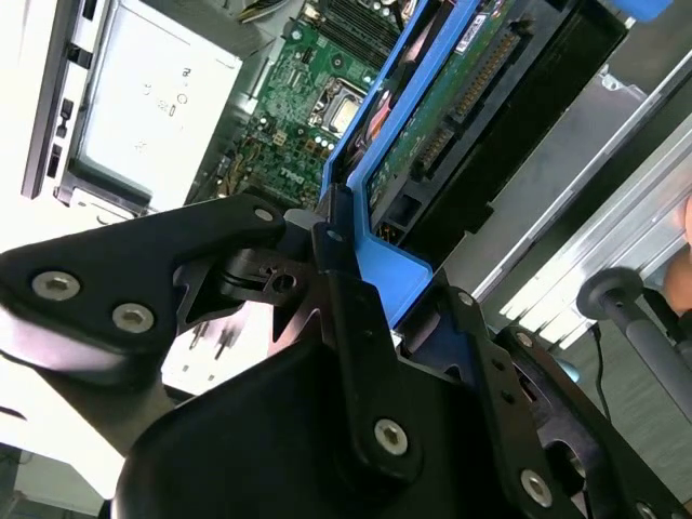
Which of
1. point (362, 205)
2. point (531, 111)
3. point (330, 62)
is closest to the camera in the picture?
point (531, 111)

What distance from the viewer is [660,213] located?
19.46 inches

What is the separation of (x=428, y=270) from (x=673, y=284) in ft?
2.328

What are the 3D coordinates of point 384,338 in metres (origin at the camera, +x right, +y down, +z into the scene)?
(0.008, 0.016, 0.085)

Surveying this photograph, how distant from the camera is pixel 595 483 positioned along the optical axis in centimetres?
8.8

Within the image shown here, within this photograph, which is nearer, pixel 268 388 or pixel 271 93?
pixel 268 388

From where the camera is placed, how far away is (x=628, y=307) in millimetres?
512

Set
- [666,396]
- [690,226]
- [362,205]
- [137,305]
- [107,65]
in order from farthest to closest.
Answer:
[666,396] → [690,226] → [107,65] → [362,205] → [137,305]

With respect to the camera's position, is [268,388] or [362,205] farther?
[362,205]

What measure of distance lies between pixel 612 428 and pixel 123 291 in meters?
0.108

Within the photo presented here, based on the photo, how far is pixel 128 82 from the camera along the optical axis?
0.886 feet

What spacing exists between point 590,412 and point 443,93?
0.309ft

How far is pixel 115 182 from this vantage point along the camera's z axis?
1.006 ft

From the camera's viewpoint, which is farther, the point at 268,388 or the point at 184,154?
the point at 184,154

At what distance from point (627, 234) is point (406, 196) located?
496 millimetres

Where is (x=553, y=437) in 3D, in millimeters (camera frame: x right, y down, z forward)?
(50, 43, 101)

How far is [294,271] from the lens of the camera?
4.28 inches

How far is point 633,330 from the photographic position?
0.495m

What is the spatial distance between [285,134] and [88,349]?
1.278ft

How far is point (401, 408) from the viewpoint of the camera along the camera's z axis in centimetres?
7.1

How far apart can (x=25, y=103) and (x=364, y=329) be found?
0.293 meters

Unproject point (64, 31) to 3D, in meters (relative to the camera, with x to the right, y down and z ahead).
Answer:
(-0.162, -0.130, 0.244)

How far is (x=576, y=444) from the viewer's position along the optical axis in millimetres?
96
